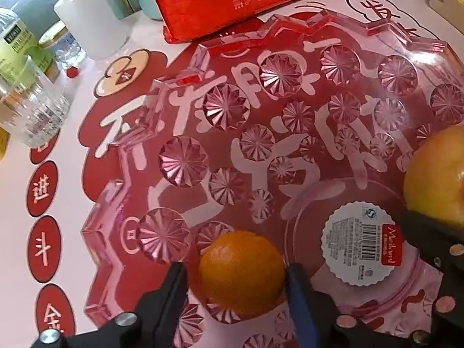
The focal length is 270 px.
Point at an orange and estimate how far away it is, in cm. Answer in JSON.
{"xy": [242, 268], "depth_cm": 9.5}
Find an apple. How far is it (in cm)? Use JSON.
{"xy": [458, 178], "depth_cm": 8.5}
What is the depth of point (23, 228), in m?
0.213
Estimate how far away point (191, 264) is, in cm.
13.6
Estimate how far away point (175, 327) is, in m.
0.085
